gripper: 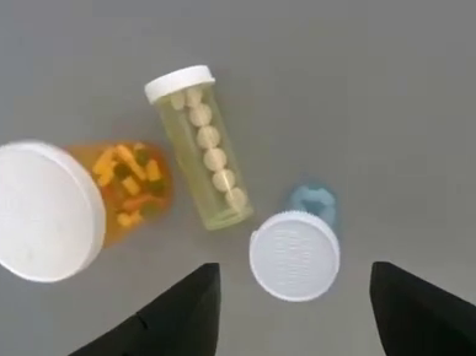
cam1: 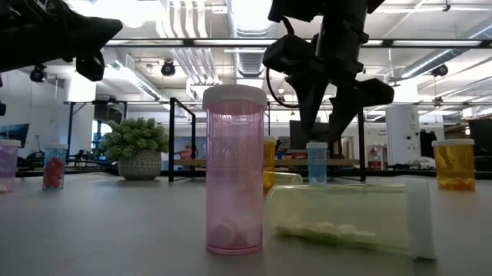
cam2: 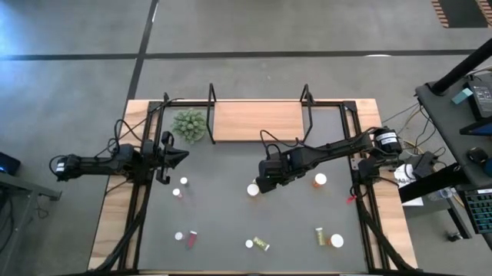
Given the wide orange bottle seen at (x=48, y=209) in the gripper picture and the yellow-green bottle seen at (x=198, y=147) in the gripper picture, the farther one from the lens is the yellow-green bottle.
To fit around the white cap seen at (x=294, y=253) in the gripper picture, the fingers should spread 26 millimeters.
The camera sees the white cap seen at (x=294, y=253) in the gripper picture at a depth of 114 millimeters.
